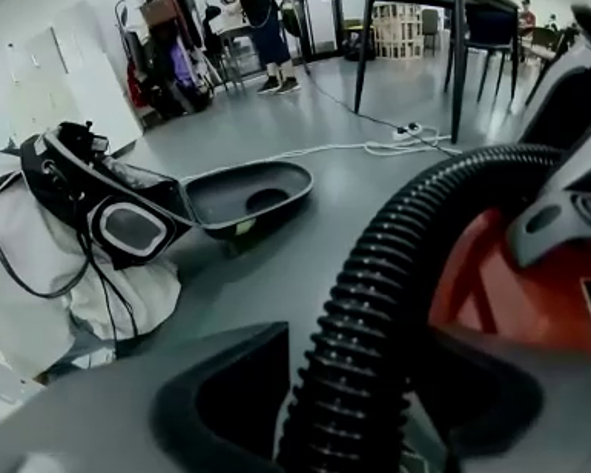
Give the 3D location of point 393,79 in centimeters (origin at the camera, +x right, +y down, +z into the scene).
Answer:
(94.3, -160.3, 187.1)

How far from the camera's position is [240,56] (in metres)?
3.008

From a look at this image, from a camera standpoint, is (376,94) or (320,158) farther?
(376,94)

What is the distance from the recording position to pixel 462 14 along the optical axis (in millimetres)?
537

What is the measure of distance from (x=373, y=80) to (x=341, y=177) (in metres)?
1.781

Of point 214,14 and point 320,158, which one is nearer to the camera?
point 320,158

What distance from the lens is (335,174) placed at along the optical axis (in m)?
0.923

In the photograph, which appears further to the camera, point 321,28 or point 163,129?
point 321,28

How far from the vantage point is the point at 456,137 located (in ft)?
2.892

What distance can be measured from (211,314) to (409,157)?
3.129 feet

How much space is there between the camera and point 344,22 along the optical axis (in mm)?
3295

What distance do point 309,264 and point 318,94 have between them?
1.840 m

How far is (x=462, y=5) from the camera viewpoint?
20.07 inches

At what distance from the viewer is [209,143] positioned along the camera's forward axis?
1.575 meters

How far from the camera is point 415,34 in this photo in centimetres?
250.2

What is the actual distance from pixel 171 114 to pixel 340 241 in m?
3.030

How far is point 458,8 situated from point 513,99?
1298 millimetres

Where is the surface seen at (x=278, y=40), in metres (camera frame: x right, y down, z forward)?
(-0.271, -2.004, 1.940)

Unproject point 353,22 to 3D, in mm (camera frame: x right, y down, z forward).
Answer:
(953, -4240, 3349)

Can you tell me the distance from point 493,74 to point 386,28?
1.933 m

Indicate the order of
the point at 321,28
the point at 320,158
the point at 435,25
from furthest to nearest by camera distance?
the point at 321,28 > the point at 435,25 > the point at 320,158

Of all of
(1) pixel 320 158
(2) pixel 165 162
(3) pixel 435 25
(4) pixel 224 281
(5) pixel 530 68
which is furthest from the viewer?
(3) pixel 435 25

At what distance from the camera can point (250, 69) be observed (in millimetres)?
3230
